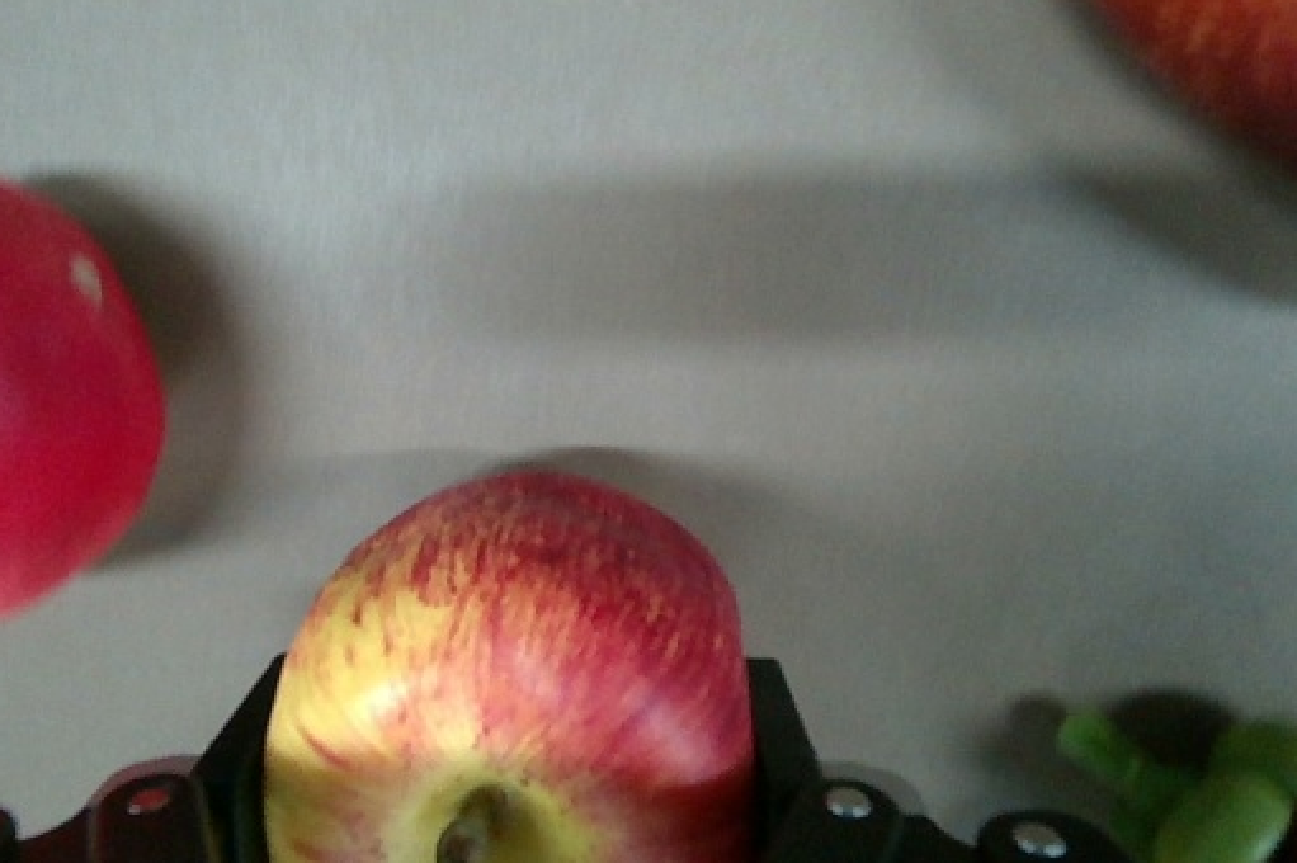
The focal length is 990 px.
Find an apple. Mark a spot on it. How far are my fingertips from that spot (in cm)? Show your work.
Where the fingertips would meet: pixel (525, 735), depth: about 16.4 cm
Apple: pixel (508, 757), depth: about 11.3 cm
Forward = object depth - fingertip depth = 11.3 - 16.4 = -5.1 cm
Right of the fingertips: about 0.1 cm
Down from the fingertips: about -1.7 cm
Total distance = sqrt(forward^2 + right^2 + down^2) = sqrt((-5.1)^2 + 0.1^2 + (-1.7)^2) = 5.4 cm
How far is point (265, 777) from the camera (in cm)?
12.5
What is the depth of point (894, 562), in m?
0.178
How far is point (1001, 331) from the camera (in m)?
0.171
